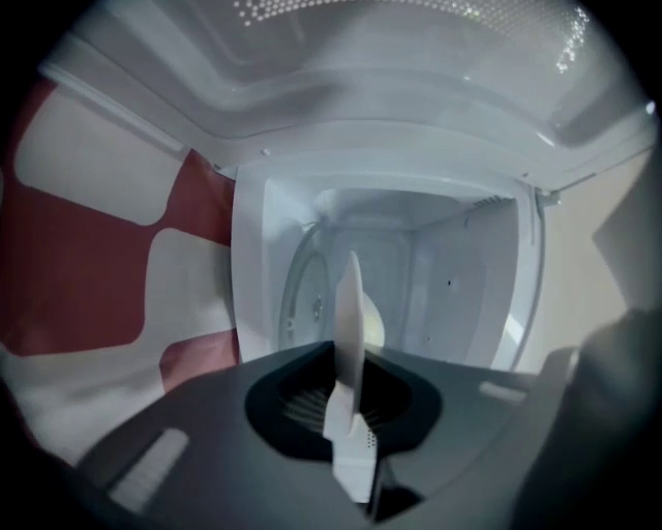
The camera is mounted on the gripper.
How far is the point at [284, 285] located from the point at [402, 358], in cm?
approx. 10.5 centimeters

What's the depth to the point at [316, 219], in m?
approx. 0.197 meters

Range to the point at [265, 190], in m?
approx. 0.099 meters

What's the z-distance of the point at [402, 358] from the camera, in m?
approx. 0.070 meters

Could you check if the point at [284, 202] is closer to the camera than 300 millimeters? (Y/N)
Y

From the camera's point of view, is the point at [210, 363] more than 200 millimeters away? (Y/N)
N

